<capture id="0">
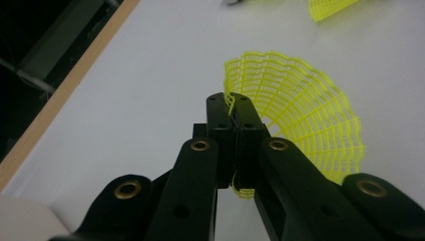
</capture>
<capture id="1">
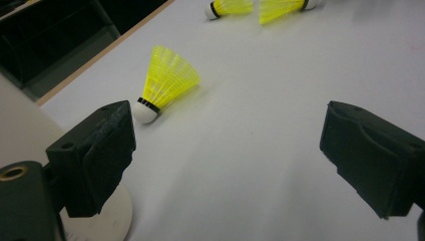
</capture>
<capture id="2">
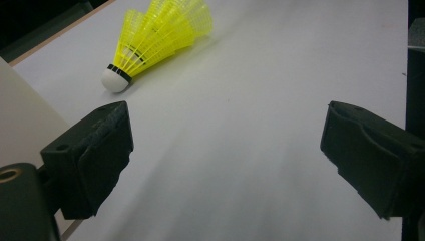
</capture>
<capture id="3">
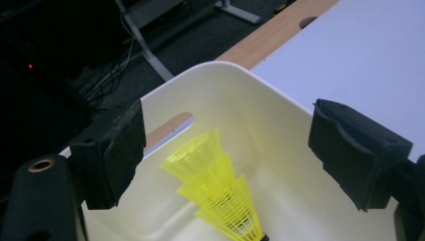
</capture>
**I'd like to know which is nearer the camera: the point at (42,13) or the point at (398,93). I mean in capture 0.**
The point at (398,93) sits closer.

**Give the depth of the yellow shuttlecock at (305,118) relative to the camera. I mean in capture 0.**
About 154 mm.

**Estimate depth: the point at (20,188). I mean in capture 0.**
Close to 276 mm.

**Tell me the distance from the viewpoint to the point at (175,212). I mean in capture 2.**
Around 138 mm.

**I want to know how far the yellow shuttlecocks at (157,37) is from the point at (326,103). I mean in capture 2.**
The distance is about 180 mm.

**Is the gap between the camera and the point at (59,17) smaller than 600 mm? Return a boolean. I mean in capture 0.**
false

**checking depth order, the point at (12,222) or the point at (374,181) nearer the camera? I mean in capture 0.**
The point at (374,181) is in front.

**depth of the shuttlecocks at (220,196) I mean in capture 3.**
The depth is 222 mm.

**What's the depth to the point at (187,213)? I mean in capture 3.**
I'd say 266 mm.

